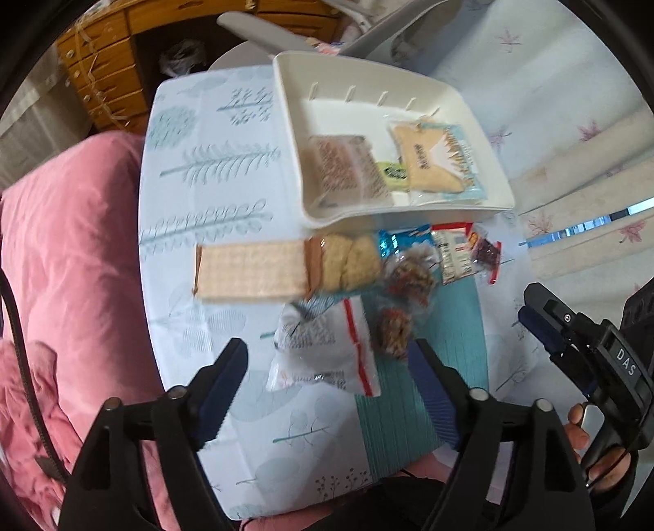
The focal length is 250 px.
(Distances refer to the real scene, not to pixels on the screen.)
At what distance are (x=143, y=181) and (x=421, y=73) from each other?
672 mm

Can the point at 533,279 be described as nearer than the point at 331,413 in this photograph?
No

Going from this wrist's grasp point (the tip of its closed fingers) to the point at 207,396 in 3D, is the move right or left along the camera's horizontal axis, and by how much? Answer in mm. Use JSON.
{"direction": "left", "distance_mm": 39}

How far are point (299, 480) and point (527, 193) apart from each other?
0.634m

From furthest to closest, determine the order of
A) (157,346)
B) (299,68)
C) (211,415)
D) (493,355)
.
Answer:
(493,355)
(299,68)
(157,346)
(211,415)

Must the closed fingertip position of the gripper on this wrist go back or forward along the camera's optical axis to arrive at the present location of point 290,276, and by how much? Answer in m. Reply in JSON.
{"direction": "forward", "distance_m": 0.100}

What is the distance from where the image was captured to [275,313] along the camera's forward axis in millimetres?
258

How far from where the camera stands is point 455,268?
0.315 metres

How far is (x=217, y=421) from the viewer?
0.074 metres

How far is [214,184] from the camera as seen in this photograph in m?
0.262

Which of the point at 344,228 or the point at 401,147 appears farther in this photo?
the point at 401,147

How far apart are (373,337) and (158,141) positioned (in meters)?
0.376

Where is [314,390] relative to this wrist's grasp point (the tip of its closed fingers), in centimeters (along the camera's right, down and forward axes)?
(-1.2, 8.8, 12.3)

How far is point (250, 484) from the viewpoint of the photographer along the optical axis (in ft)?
0.690

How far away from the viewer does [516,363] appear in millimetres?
351

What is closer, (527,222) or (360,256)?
(360,256)

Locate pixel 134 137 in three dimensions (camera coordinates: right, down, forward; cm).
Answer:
(-46.3, -34.0, 40.4)

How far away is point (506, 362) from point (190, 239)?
0.515 metres

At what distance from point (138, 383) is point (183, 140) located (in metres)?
0.433

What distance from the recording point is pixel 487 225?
1.234ft

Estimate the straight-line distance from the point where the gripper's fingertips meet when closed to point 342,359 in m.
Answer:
0.084

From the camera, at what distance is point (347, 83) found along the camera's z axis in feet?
0.972

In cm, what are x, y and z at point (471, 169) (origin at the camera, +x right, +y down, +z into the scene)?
(20.9, -15.4, 29.2)

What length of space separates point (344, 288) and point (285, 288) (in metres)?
0.067

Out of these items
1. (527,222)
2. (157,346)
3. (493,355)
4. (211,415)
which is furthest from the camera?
(527,222)

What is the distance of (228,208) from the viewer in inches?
10.33

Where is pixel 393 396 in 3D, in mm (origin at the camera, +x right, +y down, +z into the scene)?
(83, 145, 276)
